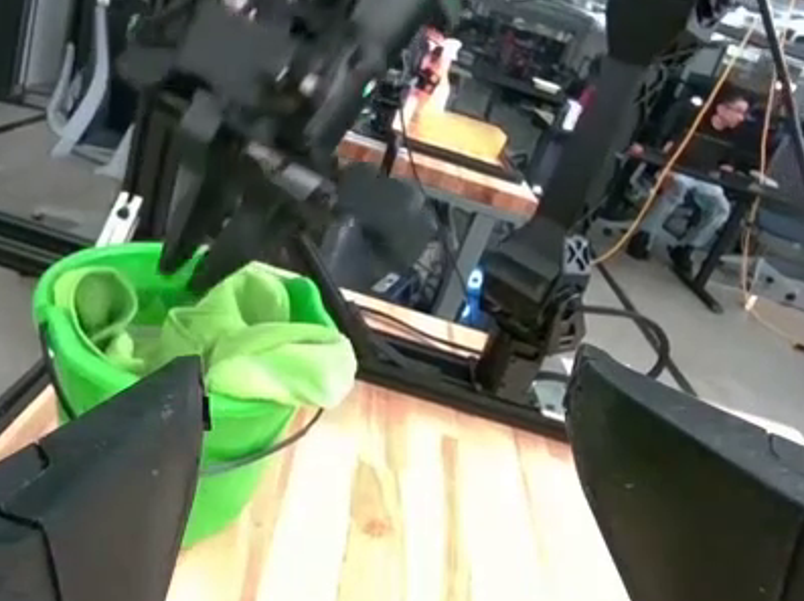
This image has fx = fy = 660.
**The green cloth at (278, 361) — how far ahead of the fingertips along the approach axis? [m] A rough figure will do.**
0.18 m forward.

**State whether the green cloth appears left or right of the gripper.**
Left, as far as I can tell.

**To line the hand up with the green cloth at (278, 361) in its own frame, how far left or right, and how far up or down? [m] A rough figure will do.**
Go 0.04 m left and 0.09 m down.

